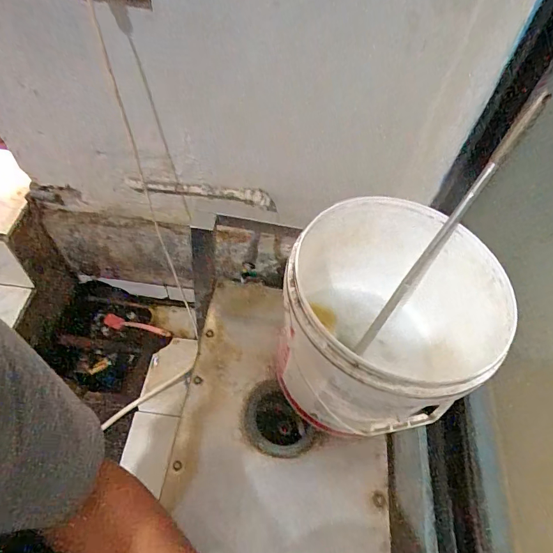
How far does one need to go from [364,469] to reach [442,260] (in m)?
0.377

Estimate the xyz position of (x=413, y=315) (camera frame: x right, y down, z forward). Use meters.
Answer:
(0.240, 0.068, 0.711)

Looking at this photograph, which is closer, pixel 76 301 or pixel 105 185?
pixel 105 185

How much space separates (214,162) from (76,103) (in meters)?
0.349

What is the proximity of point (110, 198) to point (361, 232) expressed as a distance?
818mm

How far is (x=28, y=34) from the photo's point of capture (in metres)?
0.853

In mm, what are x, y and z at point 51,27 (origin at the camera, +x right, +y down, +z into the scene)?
(-450, -497, 810)

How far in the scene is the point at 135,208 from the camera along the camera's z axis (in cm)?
120.6

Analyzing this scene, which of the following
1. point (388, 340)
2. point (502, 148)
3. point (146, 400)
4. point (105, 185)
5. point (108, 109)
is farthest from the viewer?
point (146, 400)

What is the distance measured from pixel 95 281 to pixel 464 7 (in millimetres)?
1388

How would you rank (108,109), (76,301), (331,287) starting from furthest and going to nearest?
(76,301), (108,109), (331,287)

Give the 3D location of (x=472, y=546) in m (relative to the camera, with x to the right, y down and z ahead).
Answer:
(0.290, 0.400, 0.601)

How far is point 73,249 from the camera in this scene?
135.8 cm

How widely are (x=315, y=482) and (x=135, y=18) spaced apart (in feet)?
2.955

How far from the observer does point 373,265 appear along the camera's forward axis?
2.553ft

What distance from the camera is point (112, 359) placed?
1.574 metres

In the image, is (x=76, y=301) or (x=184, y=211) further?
(x=76, y=301)

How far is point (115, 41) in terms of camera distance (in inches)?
34.56

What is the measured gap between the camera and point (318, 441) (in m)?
0.712

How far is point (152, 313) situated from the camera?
1.585 metres

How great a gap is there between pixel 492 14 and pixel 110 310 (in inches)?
58.37

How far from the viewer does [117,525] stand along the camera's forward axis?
0.415m
